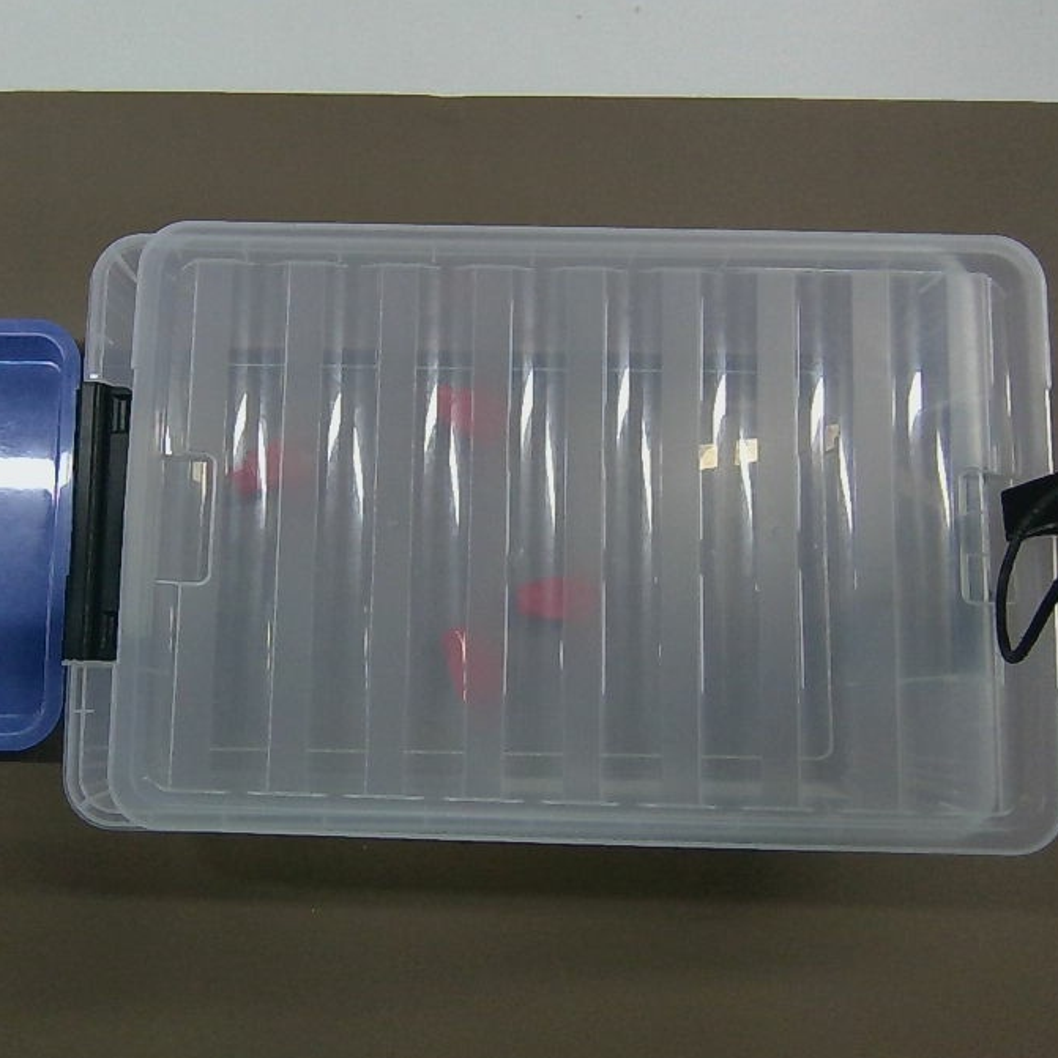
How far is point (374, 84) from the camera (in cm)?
90.5
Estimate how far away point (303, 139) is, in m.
0.89
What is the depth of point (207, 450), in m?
0.69
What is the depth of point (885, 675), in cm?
67.1
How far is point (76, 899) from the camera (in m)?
0.83
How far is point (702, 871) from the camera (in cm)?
83.2
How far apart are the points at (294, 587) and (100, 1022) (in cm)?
39.5
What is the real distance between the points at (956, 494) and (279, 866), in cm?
55.0
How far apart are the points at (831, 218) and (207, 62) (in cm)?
53.5
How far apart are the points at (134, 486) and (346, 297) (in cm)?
18.3
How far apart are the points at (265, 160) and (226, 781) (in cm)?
51.7
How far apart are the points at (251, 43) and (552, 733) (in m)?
0.63
